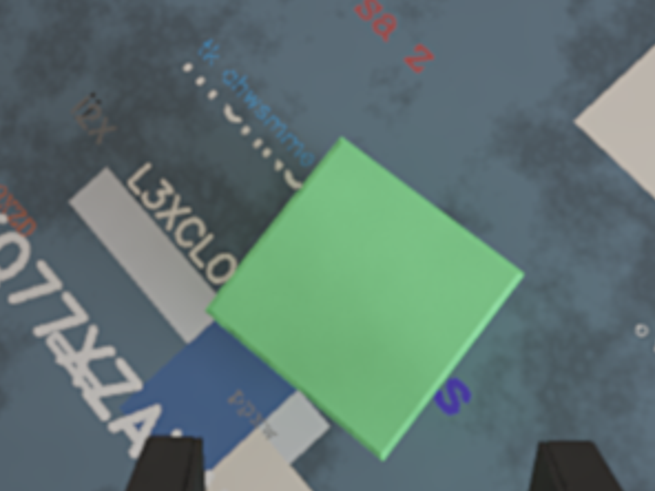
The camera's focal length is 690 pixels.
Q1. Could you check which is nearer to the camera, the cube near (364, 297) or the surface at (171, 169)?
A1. The cube near (364, 297).

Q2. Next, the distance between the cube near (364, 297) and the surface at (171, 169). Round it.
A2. 7 centimetres.

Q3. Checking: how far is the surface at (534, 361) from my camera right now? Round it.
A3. 17 centimetres.

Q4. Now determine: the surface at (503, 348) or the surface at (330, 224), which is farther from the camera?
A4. The surface at (503, 348).

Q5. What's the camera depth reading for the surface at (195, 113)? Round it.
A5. 18 centimetres.

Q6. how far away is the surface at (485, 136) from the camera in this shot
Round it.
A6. 17 centimetres.

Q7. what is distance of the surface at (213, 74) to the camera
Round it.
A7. 18 centimetres.

